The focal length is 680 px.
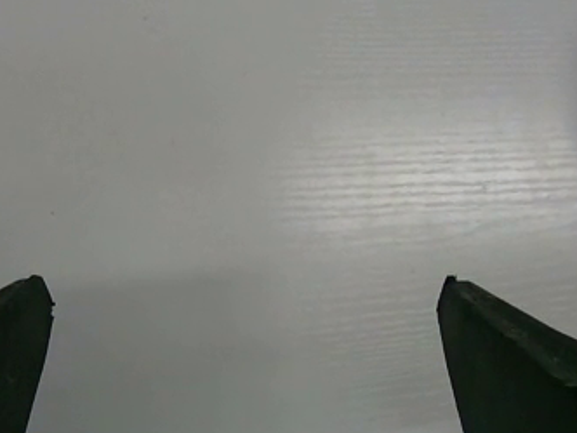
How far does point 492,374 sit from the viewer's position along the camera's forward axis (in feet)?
0.384

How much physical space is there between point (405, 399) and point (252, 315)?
0.258 feet

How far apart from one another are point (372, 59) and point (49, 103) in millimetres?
143

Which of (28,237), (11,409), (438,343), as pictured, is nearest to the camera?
(11,409)

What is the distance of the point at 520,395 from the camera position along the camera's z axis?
104mm

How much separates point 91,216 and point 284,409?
0.119 m

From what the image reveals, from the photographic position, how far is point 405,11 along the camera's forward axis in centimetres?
30.8

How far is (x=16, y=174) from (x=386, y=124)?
6.42 inches

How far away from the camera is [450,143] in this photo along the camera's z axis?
0.310 m

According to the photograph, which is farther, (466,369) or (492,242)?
(492,242)

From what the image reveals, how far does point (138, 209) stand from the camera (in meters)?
0.294

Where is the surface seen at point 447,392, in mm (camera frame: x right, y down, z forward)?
(72, 79, 309)

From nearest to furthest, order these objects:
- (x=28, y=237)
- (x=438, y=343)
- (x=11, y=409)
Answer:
1. (x=11, y=409)
2. (x=28, y=237)
3. (x=438, y=343)

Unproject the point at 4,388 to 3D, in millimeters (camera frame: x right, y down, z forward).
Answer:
(-53, 32, 125)

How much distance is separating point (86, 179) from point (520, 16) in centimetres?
21.0

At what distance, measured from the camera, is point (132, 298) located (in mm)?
293

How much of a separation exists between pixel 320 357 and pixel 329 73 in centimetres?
12.6

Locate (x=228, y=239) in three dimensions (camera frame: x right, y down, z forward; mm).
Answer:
(-26, 10, 298)

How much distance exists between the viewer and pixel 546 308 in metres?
0.315

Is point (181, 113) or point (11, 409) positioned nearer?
point (11, 409)

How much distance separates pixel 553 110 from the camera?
31.6 cm

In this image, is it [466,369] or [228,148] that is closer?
[466,369]

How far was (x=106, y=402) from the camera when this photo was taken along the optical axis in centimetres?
29.2
